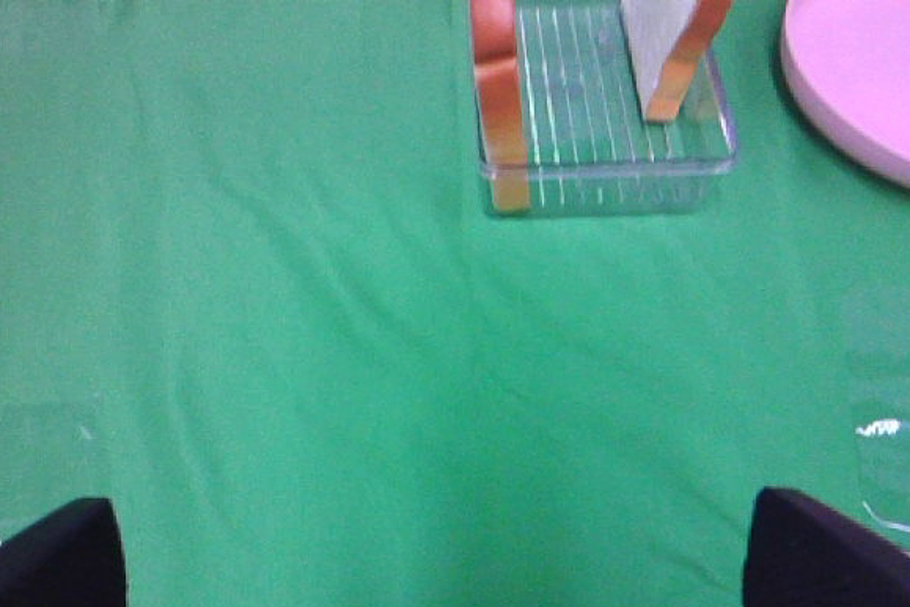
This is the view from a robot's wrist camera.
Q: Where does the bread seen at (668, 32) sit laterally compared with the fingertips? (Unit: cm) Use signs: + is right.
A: 13.1
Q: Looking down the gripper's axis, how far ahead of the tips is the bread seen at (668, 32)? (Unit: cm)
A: 34.7
